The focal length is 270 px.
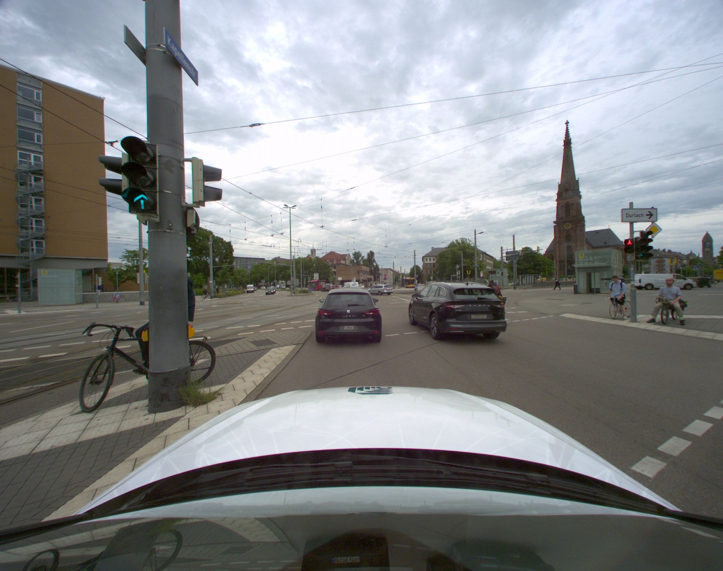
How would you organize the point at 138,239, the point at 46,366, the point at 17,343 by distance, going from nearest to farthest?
the point at 46,366 → the point at 17,343 → the point at 138,239

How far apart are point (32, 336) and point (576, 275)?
3745 centimetres

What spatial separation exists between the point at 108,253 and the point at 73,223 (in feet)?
23.4

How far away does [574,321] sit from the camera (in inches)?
429

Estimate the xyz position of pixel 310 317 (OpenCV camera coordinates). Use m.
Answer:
(-2.72, 1.61, 13.12)

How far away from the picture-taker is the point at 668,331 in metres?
8.56

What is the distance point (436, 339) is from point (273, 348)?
166 inches

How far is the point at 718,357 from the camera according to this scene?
219 inches

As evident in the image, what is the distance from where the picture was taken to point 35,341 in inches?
339

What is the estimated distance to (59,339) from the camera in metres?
8.87

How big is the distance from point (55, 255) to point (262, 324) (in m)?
62.0

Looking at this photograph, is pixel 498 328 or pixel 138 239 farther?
pixel 138 239

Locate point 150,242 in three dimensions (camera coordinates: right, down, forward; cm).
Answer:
(-271, -52, 339)

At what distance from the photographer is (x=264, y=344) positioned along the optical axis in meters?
6.82

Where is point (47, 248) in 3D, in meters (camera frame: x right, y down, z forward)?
(-55.12, -6.01, 46.65)

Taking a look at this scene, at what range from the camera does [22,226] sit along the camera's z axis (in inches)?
1746

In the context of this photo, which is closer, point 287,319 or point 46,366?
point 46,366

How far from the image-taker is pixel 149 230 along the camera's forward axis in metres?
3.35

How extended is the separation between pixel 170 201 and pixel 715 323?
15.5 m

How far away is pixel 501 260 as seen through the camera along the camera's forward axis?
43.8m

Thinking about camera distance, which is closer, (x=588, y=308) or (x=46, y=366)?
(x=46, y=366)

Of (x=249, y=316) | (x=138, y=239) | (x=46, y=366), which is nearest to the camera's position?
(x=46, y=366)

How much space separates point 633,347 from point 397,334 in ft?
18.8
